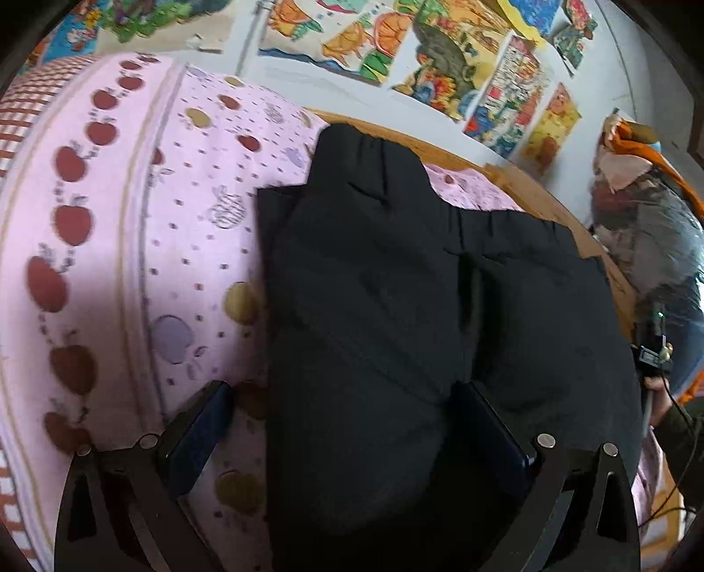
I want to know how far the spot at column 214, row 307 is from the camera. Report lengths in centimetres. I'd estimate 9.1 centimetres.
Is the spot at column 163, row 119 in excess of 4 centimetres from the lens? Yes.
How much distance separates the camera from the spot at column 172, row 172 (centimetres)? Depth: 9.1 centimetres.
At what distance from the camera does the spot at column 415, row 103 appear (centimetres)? About 46.3 centimetres.
